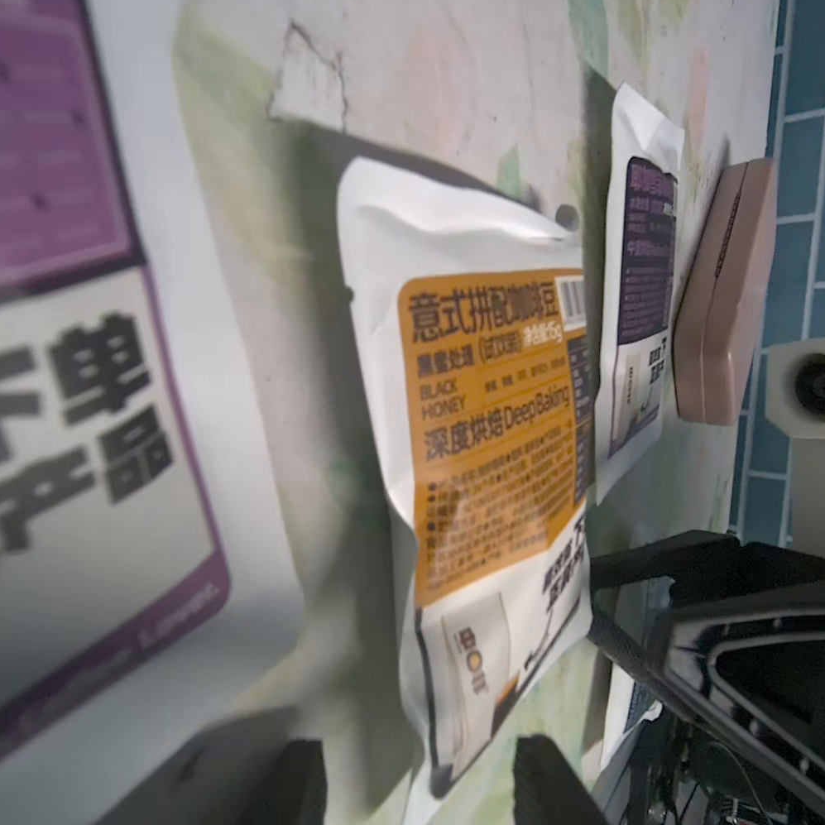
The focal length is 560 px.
With respect to the fingers, the pink case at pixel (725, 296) is located on the right.
Relative to where the jaws point in the wrist view, the pink case is 0.016 m up.
For the fingertips to be even with the pink case, the arm must advance 0.221 m.
